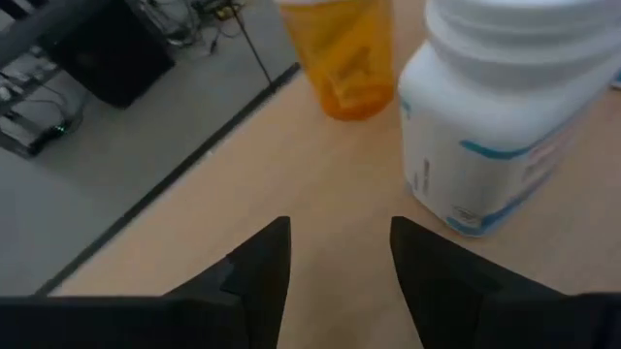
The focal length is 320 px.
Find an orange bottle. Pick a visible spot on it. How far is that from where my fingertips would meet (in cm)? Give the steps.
Where the fingertips would meet: pixel (342, 232), depth: about 11.0 cm
Orange bottle: pixel (339, 53), depth: about 12.0 cm
Ahead = object depth - fingertip depth = 12.0 - 11.0 = 1.0 cm
Right of the fingertips: about 0.0 cm
Down from the fingertips: about -6.7 cm
Distance = sqrt(ahead^2 + right^2 + down^2) = sqrt(1.0^2 + 0.0^2 + (-6.7)^2) = 6.8 cm
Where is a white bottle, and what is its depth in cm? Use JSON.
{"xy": [505, 115], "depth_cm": 6.3}
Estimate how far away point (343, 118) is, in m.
0.151
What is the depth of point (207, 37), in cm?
219.6
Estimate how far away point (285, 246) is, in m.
0.091
